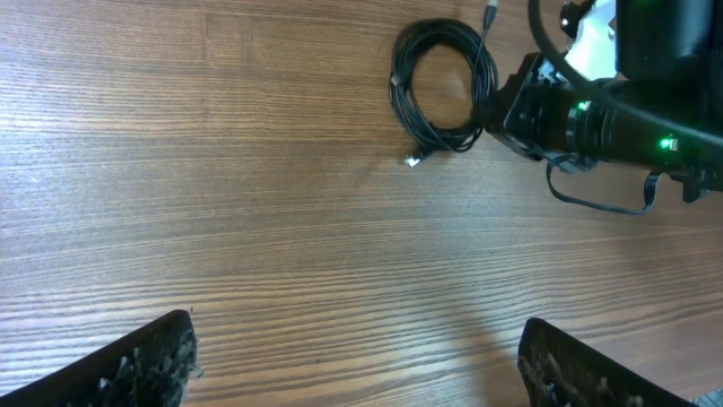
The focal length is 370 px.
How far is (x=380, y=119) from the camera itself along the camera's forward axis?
36.0 cm

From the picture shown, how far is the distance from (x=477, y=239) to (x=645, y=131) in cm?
21.9

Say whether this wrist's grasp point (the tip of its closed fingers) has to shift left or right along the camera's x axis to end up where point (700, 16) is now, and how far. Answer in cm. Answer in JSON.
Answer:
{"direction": "right", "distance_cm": 16.8}

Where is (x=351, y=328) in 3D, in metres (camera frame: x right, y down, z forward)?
(-0.010, 0.126, 0.373)

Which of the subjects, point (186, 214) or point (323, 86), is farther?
point (323, 86)

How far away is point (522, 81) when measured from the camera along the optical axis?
0.918 feet

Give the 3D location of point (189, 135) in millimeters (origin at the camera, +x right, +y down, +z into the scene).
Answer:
(-144, -58, 304)

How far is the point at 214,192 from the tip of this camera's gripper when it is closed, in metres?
0.257

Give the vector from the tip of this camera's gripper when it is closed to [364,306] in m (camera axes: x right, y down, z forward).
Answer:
(0.003, 0.071, 0.279)

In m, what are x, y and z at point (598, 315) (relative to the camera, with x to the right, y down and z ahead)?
(0.323, 0.153, 0.497)

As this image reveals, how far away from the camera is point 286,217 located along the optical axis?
0.338 meters

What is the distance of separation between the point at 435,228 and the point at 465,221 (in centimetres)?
4.0

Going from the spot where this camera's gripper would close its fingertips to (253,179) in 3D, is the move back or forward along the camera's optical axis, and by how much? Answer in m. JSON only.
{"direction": "forward", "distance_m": 0.230}

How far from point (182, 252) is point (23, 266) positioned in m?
0.109

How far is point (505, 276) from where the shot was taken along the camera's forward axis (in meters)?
0.434

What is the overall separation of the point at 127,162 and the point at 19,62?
0.094m

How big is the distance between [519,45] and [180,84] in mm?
352

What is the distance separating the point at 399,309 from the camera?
389 mm

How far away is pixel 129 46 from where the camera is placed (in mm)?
283

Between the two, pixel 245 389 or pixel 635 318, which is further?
pixel 635 318

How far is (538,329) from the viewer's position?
0.290ft

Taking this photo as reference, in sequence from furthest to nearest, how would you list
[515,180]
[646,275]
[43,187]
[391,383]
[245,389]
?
[646,275], [515,180], [391,383], [245,389], [43,187]

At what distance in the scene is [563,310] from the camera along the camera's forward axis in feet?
1.551

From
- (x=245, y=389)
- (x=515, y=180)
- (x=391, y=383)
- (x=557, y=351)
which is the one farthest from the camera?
(x=515, y=180)

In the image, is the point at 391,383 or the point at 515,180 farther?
the point at 515,180

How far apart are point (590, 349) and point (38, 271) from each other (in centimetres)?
35.8

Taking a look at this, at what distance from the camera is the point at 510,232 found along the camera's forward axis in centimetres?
43.0
